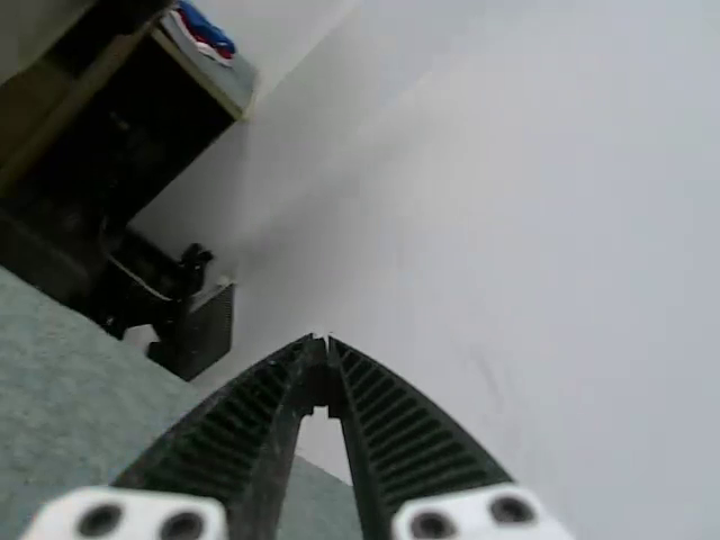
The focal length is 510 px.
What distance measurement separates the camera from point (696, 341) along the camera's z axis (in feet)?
1.54

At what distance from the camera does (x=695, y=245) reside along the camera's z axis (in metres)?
0.51

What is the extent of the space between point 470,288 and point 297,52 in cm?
105.7

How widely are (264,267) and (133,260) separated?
0.65 meters

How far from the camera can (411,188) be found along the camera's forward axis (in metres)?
0.88

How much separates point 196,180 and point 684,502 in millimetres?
1390

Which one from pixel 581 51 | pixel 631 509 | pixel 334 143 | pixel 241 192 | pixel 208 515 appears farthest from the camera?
pixel 241 192

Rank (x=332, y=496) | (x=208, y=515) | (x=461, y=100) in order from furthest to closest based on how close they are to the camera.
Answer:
(x=461, y=100)
(x=332, y=496)
(x=208, y=515)

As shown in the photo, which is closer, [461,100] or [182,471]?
[182,471]

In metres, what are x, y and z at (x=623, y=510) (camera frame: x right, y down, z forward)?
(0.235, 0.215, 0.445)

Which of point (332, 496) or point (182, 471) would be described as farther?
point (332, 496)

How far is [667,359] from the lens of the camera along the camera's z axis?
1.573ft

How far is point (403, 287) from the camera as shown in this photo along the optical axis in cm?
78.7

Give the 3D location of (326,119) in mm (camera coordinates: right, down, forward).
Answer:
(-63, -337, 1203)

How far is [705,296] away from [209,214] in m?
1.21

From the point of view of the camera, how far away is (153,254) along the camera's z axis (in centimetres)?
155.2

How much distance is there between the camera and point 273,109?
142.0 centimetres

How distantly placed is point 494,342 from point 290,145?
0.82m

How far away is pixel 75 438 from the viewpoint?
41.5 cm

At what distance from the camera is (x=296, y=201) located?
3.749 feet

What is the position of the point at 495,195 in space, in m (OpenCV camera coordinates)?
(0.205, -0.098, 0.739)

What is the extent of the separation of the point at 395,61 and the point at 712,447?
3.034 feet

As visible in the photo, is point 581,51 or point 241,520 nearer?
point 241,520
